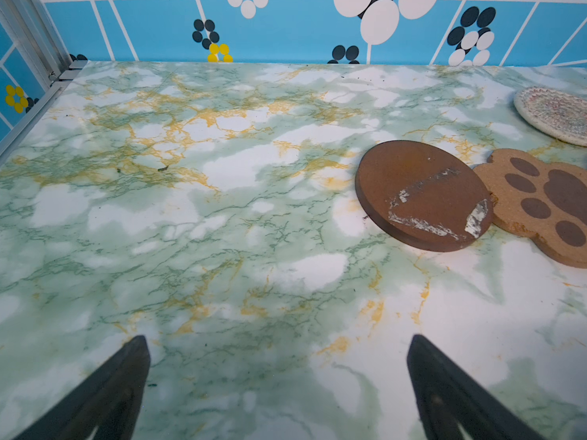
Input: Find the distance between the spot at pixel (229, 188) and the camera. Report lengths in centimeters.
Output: 22.8
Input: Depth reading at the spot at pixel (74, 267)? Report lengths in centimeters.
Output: 17.6
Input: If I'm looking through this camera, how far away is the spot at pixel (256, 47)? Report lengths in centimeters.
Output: 38.3
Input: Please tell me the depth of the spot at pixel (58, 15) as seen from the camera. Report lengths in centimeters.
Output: 31.6
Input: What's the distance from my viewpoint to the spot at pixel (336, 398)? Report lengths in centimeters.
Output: 15.7
